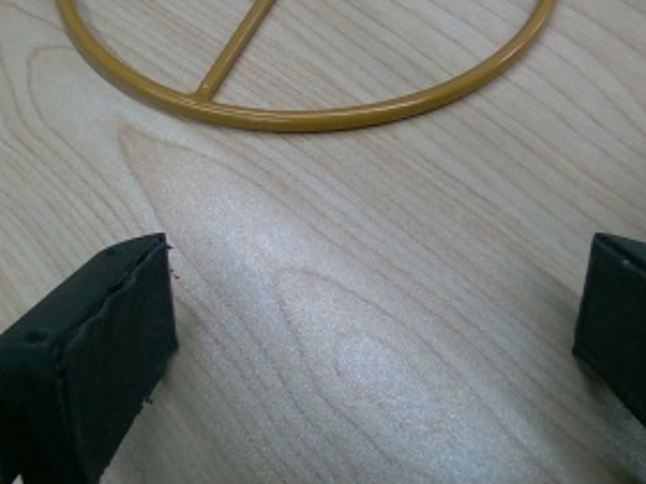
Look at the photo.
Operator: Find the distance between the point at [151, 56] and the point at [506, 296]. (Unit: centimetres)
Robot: It's about 11.2 cm.
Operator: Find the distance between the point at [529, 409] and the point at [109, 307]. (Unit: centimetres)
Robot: It's about 7.5 cm.
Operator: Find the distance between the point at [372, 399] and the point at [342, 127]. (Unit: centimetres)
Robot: It's about 6.5 cm.
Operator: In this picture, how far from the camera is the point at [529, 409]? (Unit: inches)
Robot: Somewhere near 3.7 in.
